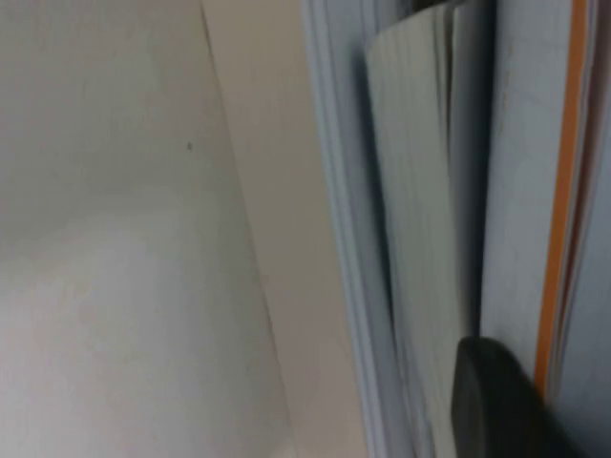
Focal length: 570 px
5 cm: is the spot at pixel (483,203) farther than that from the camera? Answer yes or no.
yes
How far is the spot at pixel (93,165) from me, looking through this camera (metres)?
0.139 m
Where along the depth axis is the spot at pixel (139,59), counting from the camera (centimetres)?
14.9 cm
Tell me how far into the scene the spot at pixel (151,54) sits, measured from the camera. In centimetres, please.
15.3 cm
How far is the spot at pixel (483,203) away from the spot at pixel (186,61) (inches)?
3.7 in
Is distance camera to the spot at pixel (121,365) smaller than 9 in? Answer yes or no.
yes
